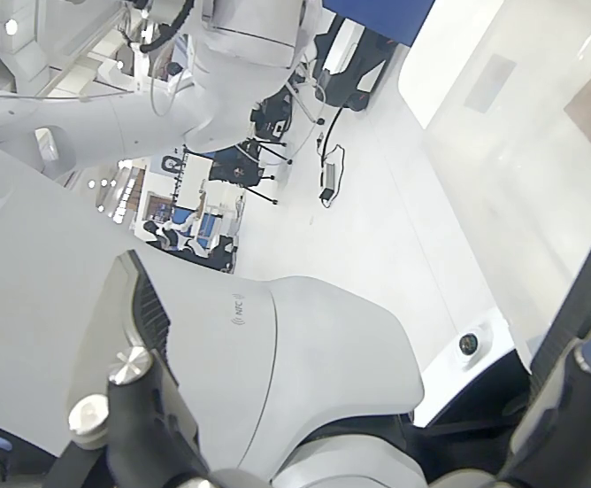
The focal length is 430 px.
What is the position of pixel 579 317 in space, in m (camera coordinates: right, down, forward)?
(0.060, 0.015, 0.082)

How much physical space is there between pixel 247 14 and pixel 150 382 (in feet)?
1.118

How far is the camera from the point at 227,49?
0.362 metres

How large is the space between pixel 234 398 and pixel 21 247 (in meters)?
0.215

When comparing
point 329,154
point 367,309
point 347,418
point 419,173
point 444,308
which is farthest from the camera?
point 329,154

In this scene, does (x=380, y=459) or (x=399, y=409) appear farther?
(x=399, y=409)

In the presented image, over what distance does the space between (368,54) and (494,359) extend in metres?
2.066

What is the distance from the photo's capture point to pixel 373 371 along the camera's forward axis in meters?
0.455

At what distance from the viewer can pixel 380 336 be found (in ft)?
1.609

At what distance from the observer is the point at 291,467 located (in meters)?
0.410

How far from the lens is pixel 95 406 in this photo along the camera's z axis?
0.084m

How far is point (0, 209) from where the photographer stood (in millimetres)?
344

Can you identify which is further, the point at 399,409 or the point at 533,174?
the point at 399,409

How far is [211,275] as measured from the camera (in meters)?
0.467

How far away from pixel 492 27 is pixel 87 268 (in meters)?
0.421

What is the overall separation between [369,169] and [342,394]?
7.080 feet

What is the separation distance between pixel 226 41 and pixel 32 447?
1.144ft

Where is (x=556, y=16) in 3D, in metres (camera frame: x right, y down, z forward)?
(0.243, -0.211, 0.354)

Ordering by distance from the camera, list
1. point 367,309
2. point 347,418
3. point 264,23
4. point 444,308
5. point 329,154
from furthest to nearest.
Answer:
1. point 329,154
2. point 444,308
3. point 367,309
4. point 347,418
5. point 264,23

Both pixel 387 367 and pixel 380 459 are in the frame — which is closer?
pixel 380 459

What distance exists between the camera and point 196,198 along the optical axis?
4.371 m

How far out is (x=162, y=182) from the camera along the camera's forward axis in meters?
4.498

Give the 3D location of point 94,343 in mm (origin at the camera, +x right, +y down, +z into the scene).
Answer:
(-42, 21, 95)
